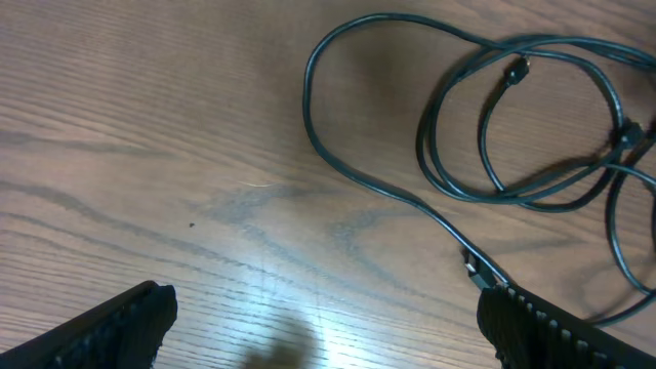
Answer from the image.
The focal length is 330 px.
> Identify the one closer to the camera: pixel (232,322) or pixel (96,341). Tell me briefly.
Closer: pixel (96,341)
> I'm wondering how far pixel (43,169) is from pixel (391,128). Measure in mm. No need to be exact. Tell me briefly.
293 mm or so.
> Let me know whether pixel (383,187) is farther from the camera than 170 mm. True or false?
true
